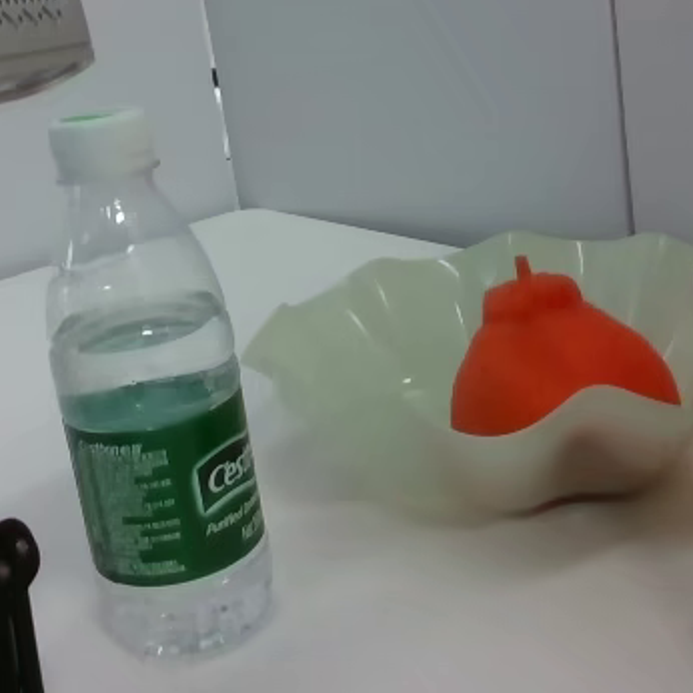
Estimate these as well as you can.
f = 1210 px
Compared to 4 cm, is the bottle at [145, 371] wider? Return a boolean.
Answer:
true
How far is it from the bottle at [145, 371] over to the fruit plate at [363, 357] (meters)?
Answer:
about 0.209 m
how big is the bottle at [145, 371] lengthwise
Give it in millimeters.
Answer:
about 177 mm
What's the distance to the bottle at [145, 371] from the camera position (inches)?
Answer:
about 15.0 in
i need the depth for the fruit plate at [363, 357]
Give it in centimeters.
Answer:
about 57.2 cm
